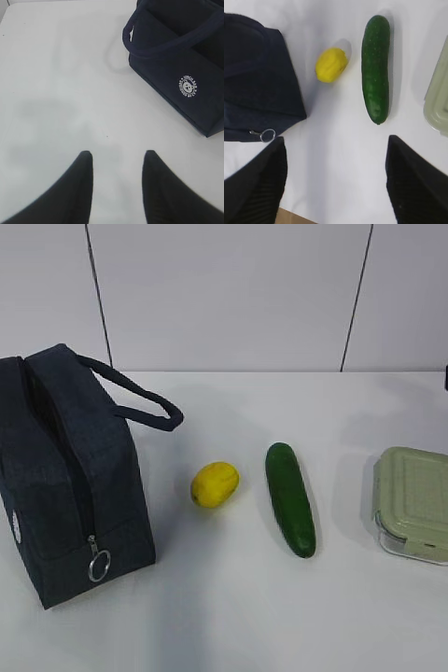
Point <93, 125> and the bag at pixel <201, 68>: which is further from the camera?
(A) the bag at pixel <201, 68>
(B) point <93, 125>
B
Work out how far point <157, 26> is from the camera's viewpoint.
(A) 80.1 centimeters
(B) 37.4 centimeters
B
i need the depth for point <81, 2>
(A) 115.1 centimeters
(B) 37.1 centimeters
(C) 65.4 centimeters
C
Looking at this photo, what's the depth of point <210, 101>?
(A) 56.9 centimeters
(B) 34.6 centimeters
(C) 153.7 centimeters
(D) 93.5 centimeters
B
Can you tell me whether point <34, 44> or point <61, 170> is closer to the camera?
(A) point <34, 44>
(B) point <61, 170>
B
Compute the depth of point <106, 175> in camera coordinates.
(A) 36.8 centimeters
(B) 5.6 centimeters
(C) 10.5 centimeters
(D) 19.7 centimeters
A
